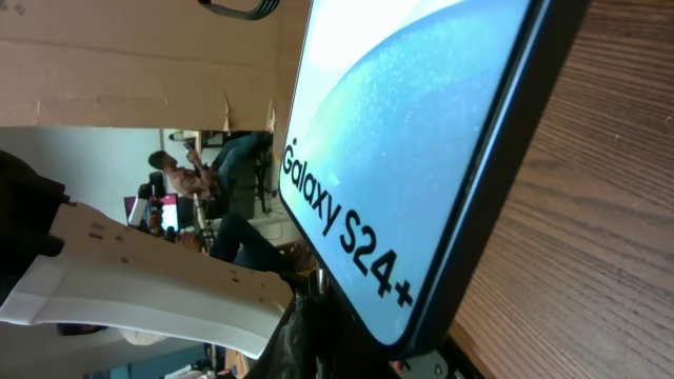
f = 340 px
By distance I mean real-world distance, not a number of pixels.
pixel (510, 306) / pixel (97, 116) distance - 77.2 cm
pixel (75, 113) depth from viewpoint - 66.0 cm
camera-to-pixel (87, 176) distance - 321.7 cm
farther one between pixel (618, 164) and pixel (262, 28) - Pixel (262, 28)
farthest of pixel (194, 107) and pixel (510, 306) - Pixel (194, 107)
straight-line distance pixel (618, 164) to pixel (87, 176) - 392.2 cm
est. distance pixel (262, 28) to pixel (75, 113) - 40.9 cm
